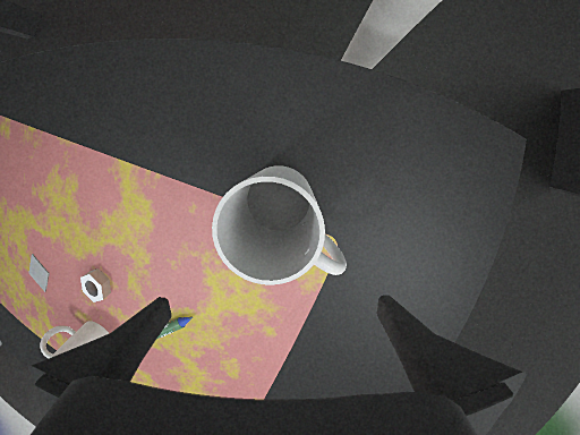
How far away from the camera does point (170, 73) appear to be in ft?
0.78

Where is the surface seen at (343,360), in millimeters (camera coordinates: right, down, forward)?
(72, 191, 319)

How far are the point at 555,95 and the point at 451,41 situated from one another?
77.1cm

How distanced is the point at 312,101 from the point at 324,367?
0.33m

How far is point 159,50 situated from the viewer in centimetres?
22.9

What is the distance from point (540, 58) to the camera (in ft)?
2.62

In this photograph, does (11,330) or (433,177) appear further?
(11,330)

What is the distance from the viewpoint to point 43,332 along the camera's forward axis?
338mm

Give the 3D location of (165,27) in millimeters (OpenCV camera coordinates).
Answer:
(-521, -797, 846)

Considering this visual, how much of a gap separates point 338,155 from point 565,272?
80.44 inches

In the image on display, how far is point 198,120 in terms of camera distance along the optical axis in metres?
0.25

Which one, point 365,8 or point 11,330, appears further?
point 365,8

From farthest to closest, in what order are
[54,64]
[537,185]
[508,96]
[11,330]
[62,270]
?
[537,185]
[508,96]
[11,330]
[62,270]
[54,64]

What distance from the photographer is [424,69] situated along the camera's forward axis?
877 millimetres

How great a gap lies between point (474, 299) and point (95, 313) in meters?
0.55

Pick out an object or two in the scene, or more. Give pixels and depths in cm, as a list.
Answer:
- nut [99, 281]: 27.9 cm
- mug [272, 229]: 27.1 cm
- tile [39, 273]: 30.0 cm

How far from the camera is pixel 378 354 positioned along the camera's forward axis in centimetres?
31.6

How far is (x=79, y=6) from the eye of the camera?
779 mm
